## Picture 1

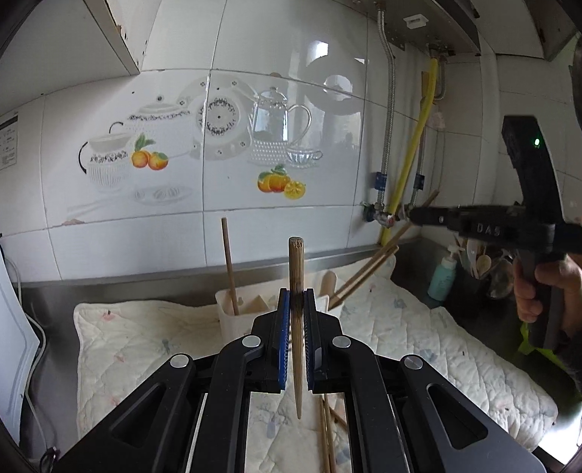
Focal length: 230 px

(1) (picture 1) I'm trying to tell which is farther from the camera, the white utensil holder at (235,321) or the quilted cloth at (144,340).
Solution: The quilted cloth
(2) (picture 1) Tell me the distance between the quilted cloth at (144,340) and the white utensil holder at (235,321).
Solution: Roughly 0.240 m
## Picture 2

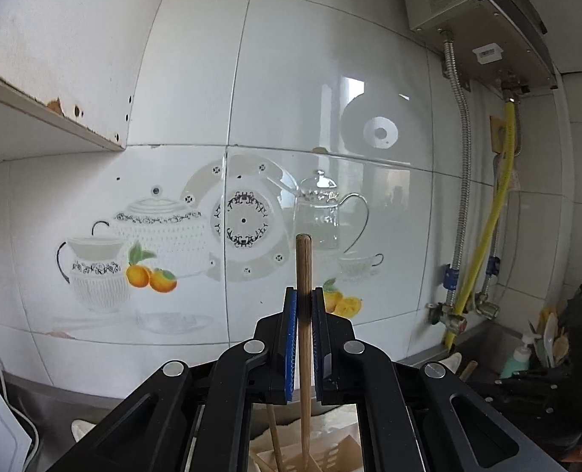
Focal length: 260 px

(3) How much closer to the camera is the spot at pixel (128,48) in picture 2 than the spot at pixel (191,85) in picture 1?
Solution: 0.120 m
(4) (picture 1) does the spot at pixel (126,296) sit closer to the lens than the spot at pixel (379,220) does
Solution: Yes
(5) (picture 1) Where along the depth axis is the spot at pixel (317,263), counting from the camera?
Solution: Roughly 0.515 m
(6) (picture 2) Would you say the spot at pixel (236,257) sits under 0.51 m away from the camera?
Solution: Yes
